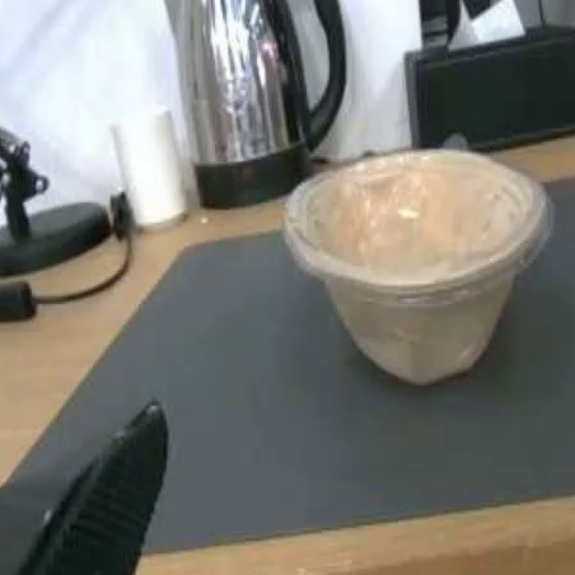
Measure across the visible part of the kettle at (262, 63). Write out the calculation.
Actual size ~ 20.0 cm
Edge pixels: (179, 72), (345, 55)
Apparent size = sqrt((345 - 179)**2 + (72 - 55)**2) = 167 px
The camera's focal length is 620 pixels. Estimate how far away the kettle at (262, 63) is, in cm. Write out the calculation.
Depth = focal length * actual size / apparent size = 620 * 20.0 / 167 = 74.3 cm
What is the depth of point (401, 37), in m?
0.82
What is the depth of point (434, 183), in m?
0.43
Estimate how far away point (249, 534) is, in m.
0.26
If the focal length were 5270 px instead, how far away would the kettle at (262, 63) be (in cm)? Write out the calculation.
Depth = focal length * actual size / apparent size = 5270 * 20.0 / 167 = 631.1 cm
